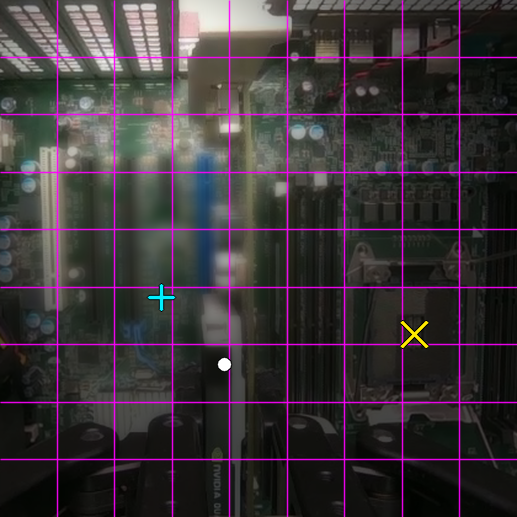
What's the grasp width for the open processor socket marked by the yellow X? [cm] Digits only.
7.6
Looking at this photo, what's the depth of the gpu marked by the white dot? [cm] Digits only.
13.4
